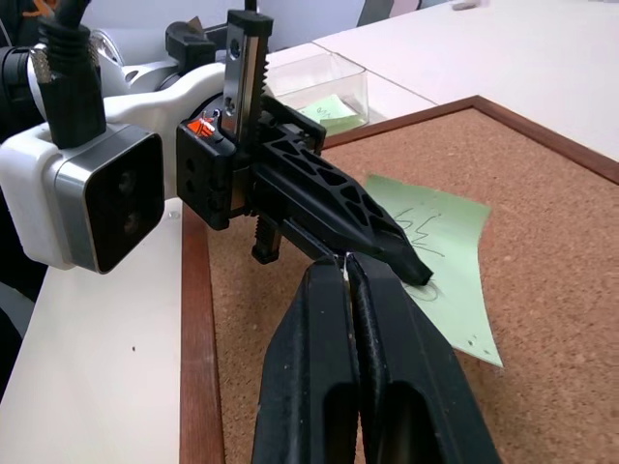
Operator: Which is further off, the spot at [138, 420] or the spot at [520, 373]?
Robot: The more distant is the spot at [138, 420].
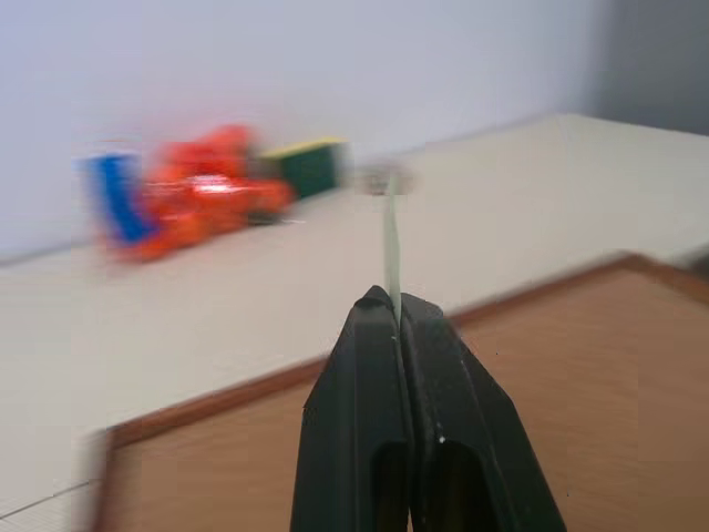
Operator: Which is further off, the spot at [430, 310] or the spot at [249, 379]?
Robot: The more distant is the spot at [249, 379].
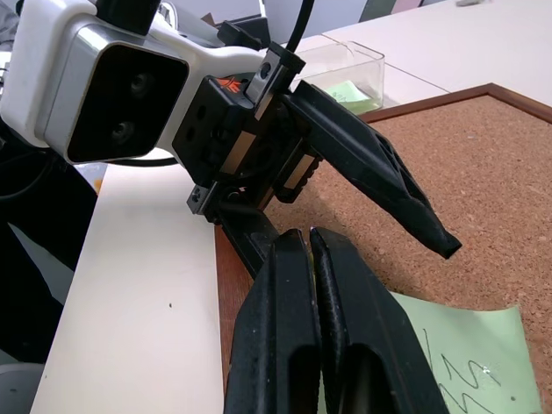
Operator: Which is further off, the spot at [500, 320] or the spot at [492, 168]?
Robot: The more distant is the spot at [492, 168].
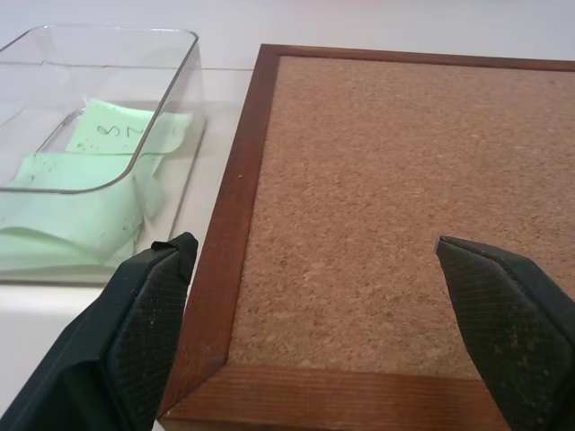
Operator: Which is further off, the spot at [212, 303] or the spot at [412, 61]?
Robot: The more distant is the spot at [412, 61].
